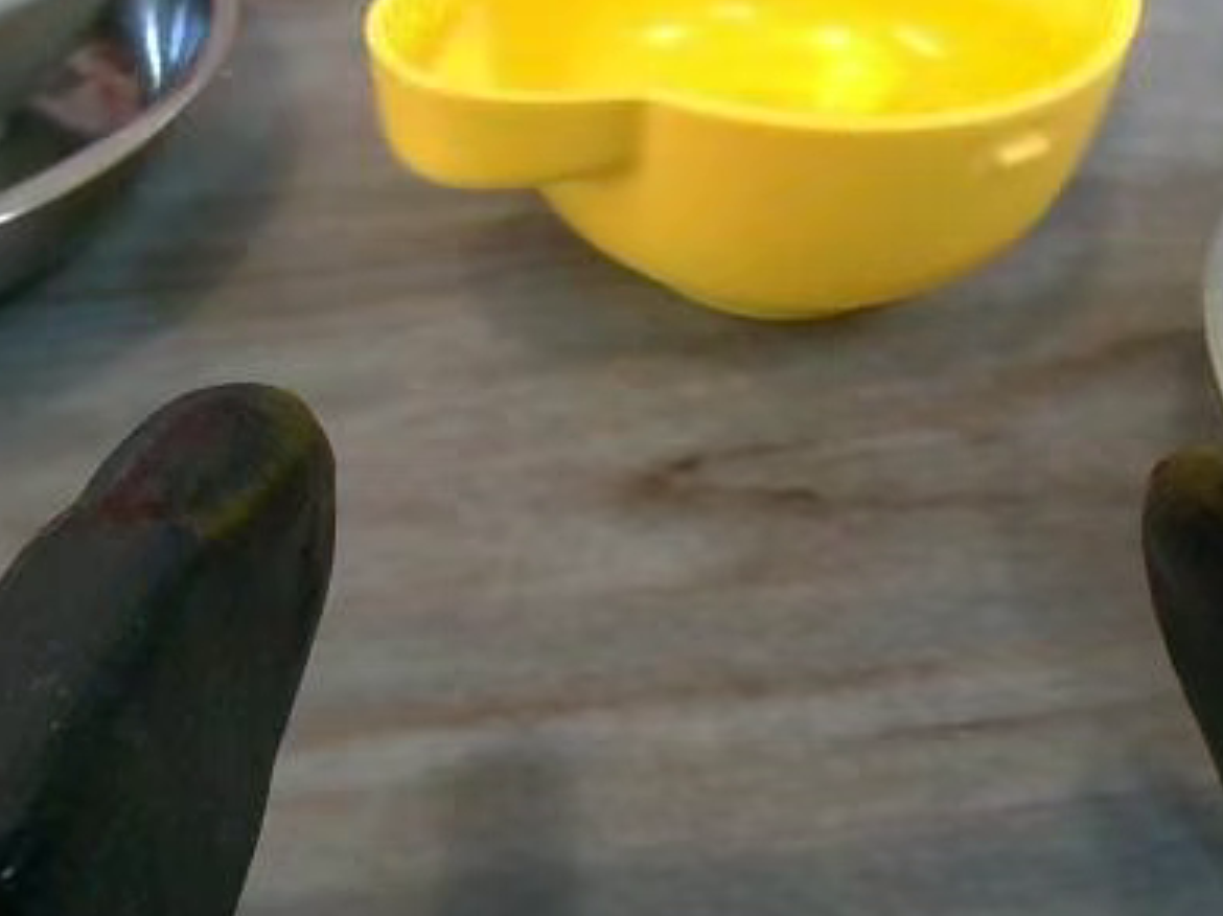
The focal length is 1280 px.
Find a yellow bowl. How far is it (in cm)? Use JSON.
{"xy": [798, 58], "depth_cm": 25.0}
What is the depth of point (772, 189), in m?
0.180
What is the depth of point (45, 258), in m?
0.214
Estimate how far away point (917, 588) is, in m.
0.186
